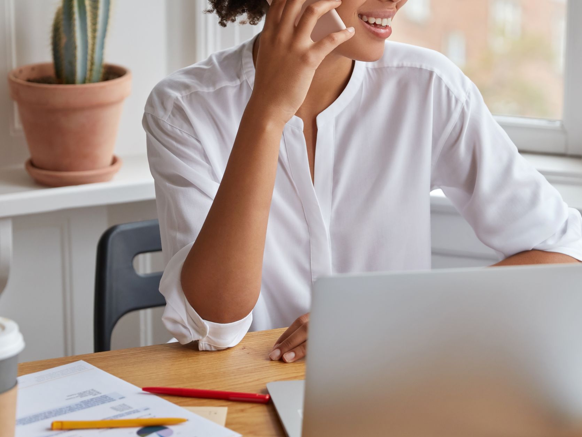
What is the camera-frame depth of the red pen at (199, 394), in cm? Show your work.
Edge pixels: (142, 390), (271, 399)
True size across the line of sight ≈ 15.0 cm
Size in pixels = sqrt((271 - 142)^2 + (399 - 390)^2) = 129 px
Focal length ≈ 960 px
Distance from the camera = focal length * true size / size in pixels = 960 * 15.0 / 129 = 111.6 cm
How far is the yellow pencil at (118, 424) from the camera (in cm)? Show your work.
Edge pixels: (51, 425), (186, 421)
True size across the line of sight ≈ 14.5 cm
Size in pixels = sqrt((186 - 51)^2 + (425 - 421)^2) = 135 px
Distance from the camera = focal length * true size / size in pixels = 960 * 14.5 / 135 = 103.1 cm
